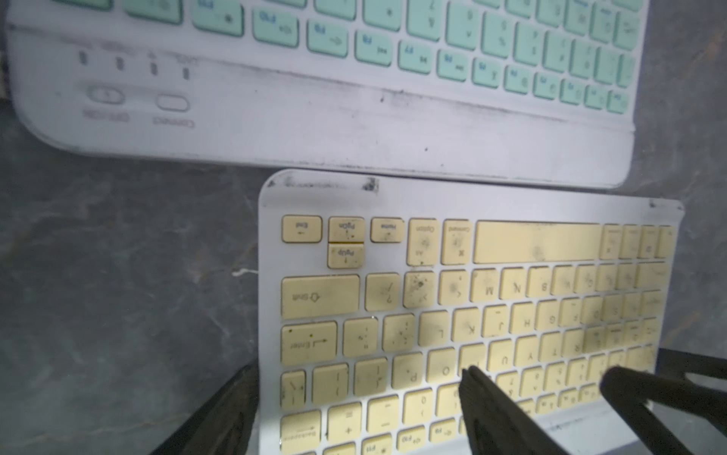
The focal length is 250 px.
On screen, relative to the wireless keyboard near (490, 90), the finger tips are lower.
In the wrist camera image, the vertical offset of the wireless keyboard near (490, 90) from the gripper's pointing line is 8.9 centimetres up.
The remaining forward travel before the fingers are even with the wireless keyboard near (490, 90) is 5.8 centimetres.
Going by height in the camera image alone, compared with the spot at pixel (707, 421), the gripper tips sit higher.
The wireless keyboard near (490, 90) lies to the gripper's right.
